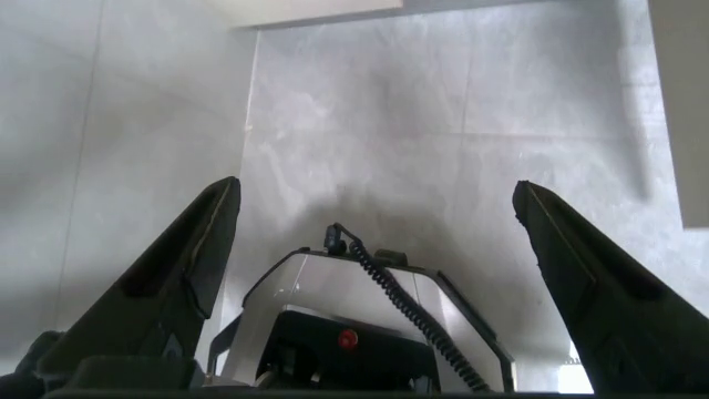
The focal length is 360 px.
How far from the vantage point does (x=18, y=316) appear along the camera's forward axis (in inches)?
21.61

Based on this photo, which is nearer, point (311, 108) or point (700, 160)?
point (700, 160)

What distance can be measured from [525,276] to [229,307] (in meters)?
0.703

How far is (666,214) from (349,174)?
59.2 cm

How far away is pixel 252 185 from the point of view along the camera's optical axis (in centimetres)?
94.3

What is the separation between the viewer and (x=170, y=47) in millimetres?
735

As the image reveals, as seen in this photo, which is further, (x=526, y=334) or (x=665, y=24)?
(x=526, y=334)

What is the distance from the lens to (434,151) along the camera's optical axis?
0.771m

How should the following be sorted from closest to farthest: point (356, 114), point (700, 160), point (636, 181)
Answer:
point (700, 160)
point (636, 181)
point (356, 114)

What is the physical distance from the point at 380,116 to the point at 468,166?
227 mm

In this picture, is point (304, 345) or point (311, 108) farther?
point (311, 108)

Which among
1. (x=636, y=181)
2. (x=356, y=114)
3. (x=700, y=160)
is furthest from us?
(x=356, y=114)

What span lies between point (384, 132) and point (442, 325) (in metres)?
0.459

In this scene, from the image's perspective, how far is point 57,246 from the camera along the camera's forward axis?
58.8 cm

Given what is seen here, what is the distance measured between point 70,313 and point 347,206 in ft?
1.804

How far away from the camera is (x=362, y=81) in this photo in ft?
2.793

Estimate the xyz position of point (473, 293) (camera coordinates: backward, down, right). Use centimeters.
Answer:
(-71.7, 18.7, 23.9)

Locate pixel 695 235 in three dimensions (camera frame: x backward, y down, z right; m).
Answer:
(-0.591, 0.060, 0.563)

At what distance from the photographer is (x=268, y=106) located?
949mm

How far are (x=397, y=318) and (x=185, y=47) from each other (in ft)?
2.290

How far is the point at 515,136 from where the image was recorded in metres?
0.712

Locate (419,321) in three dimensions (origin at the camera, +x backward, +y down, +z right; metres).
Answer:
(-0.504, 0.171, 0.092)

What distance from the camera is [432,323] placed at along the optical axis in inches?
19.65
